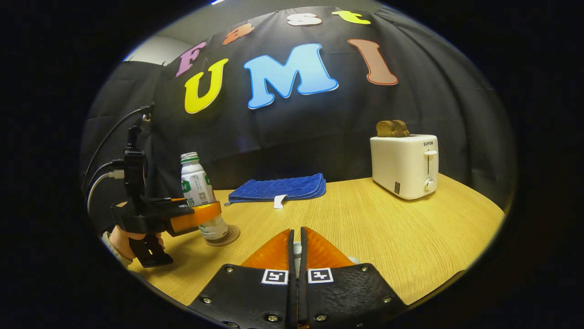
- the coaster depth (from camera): 22.4 cm
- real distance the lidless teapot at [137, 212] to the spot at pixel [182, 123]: not visible
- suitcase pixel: not visible
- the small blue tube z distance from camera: not in view
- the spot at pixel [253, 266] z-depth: 7.3 cm
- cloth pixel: [278, 188]
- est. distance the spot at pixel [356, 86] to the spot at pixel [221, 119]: 55.8 cm
